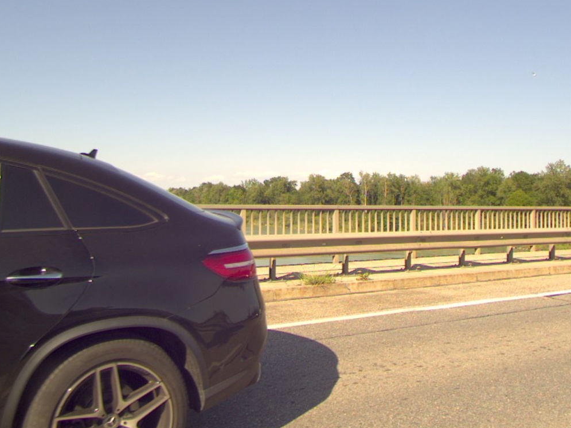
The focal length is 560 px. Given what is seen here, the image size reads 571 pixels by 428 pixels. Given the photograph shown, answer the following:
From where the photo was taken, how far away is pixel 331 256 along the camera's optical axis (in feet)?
33.1

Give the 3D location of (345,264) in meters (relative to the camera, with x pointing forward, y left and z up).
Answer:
(9.44, -0.98, -0.80)

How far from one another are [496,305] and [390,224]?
3622 millimetres

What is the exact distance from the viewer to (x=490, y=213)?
12438mm

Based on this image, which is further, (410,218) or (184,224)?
(410,218)

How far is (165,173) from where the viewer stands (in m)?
3.18

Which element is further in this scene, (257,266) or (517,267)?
(517,267)

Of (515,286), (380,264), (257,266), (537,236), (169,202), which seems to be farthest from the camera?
(537,236)

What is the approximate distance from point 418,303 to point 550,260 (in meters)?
4.80

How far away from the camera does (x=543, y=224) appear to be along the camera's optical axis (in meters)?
13.6

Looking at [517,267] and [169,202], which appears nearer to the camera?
[169,202]

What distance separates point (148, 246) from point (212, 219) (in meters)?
0.44

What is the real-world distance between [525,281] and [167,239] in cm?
788

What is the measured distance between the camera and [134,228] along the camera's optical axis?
2.80m

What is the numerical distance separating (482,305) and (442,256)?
3.68 metres

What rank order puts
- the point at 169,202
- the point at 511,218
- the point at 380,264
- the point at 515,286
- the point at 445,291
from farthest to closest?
1. the point at 511,218
2. the point at 380,264
3. the point at 515,286
4. the point at 445,291
5. the point at 169,202

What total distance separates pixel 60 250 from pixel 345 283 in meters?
5.94

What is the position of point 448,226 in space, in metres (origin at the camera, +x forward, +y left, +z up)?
(11.84, -3.32, -0.23)

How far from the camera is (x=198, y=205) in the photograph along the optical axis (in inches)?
120

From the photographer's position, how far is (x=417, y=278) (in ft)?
29.2

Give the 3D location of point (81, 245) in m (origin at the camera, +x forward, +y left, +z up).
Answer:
(2.53, 0.93, -0.14)

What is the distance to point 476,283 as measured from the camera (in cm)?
902

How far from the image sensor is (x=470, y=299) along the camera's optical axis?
7857 millimetres
